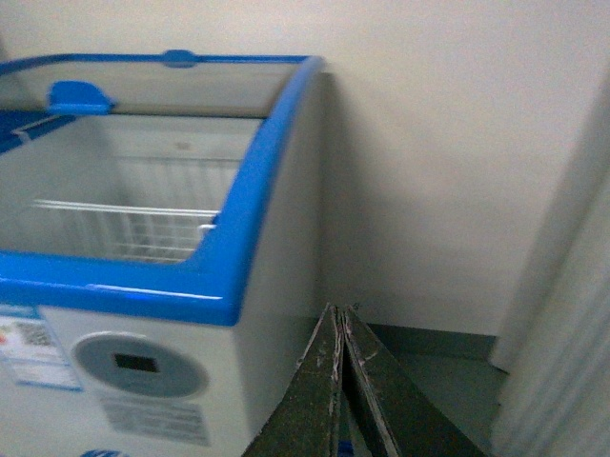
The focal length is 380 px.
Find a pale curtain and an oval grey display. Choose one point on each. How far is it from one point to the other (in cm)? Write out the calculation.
Pale curtain: at (563, 333), depth ≈ 66.3 cm
Oval grey display: at (139, 365), depth ≈ 29.0 cm
Gap in the image plane ≈ 58.8 cm
Depth gap = 66.3 - 29.0 = 37.3 cm
Distance = sqrt(gap in the image plane^2 + depth gap^2) = sqrt(58.8^2 + 37.3^2) = 69.6 cm
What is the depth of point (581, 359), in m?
0.64
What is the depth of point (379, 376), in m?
0.07
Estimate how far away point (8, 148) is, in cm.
57.2
